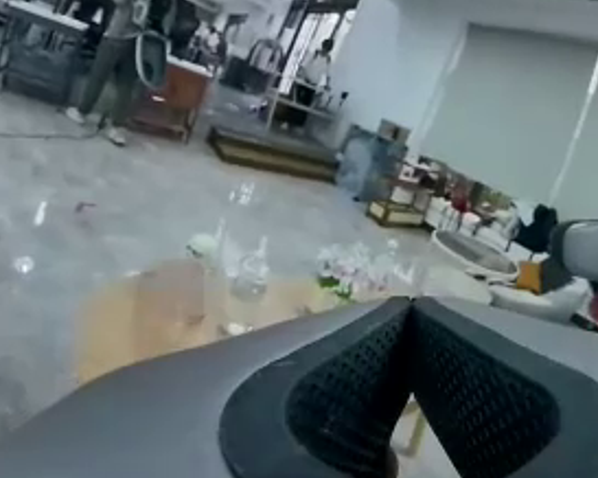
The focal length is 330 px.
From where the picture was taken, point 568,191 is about 2.5 metres away.
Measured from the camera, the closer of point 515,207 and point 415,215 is point 515,207.
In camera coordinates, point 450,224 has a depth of 3.3 metres.
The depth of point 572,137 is 2.3 metres.
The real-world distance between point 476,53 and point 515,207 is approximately 2.0 metres.
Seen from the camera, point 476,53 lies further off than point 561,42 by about 0.8 metres.
